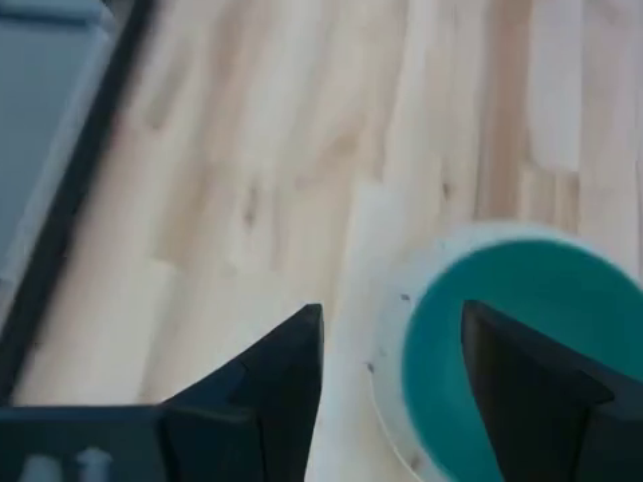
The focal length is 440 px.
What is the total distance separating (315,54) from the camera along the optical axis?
40.0 cm

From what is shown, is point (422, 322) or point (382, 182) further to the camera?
point (382, 182)

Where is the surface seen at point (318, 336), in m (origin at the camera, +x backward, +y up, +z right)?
(-0.093, -0.020, -0.001)

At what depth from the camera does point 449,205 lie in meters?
0.337

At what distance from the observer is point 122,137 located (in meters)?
0.399

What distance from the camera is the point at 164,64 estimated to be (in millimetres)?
419

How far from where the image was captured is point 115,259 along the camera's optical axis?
0.363 metres

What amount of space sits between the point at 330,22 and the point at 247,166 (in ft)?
0.539

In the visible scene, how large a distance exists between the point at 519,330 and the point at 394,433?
0.229 meters

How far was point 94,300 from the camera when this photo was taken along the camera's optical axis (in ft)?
1.161

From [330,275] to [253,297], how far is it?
61mm

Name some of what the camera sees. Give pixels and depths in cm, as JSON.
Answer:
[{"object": "bowl", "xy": [569, 297], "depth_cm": 26.5}]

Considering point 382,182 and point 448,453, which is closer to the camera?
point 448,453

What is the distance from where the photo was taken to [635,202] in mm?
317

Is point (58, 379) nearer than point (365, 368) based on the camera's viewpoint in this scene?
No

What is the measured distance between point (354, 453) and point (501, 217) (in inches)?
7.99

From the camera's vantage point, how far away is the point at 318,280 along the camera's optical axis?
33.4cm

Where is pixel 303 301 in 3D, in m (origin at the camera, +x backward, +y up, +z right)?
(-0.330, -0.046, -0.013)
